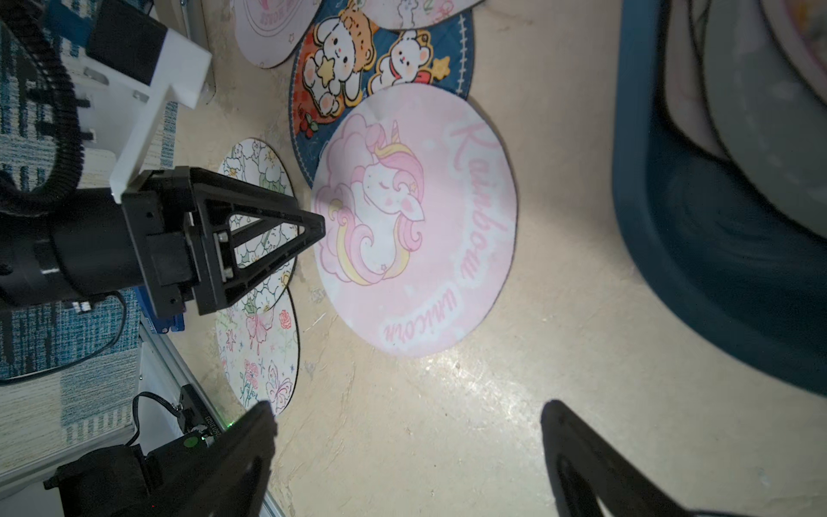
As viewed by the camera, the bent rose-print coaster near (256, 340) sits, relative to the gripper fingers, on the left.
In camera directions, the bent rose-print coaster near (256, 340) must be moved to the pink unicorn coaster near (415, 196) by 0.178 metres to the right, 0.129 metres up and 0.126 metres back.
